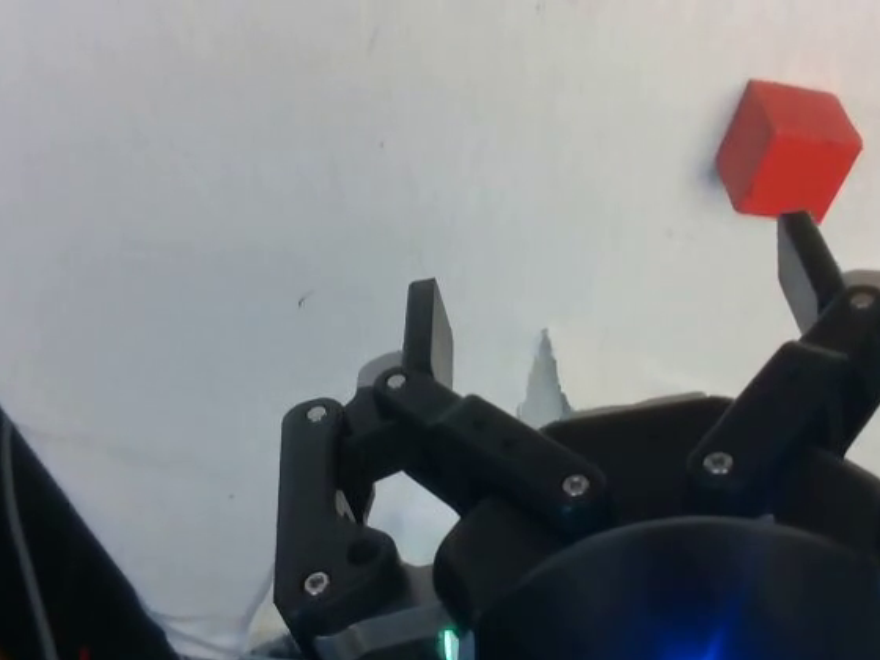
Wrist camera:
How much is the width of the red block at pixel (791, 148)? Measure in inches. I'd put it at 2.5 in.
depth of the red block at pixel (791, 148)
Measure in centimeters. Roughly 47.1 cm.
